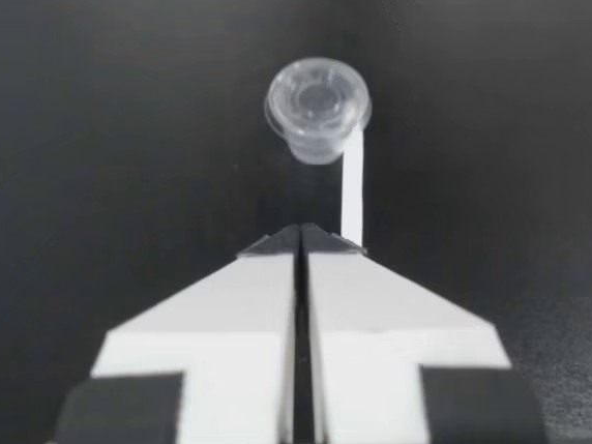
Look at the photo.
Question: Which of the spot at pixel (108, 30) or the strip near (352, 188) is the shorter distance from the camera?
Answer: strip near (352, 188)

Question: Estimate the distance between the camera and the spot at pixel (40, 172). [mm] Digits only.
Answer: 307

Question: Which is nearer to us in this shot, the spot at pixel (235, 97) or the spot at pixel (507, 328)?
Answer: spot at pixel (507, 328)

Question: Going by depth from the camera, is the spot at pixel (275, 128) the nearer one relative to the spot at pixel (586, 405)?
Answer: no

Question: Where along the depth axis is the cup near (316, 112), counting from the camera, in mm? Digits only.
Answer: 283

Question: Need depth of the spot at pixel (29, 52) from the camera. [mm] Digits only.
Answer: 343

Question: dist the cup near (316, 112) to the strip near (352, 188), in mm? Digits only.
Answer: 39

